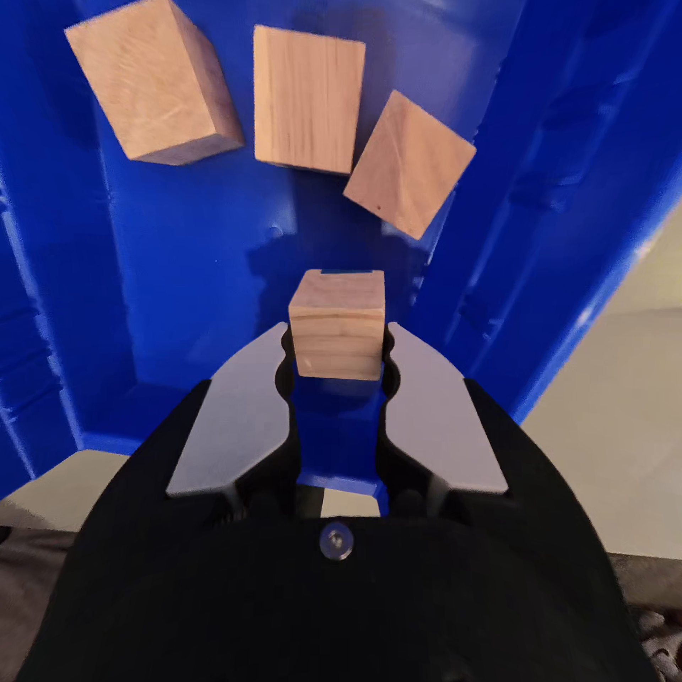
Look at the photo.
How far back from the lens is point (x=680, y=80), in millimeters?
~63 mm
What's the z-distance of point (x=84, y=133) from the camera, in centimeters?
~14 cm
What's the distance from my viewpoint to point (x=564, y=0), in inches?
~4 in
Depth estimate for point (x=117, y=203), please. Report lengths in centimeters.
~16 cm
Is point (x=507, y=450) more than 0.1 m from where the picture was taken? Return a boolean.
false
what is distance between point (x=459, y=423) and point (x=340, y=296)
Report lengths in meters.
~0.07 m
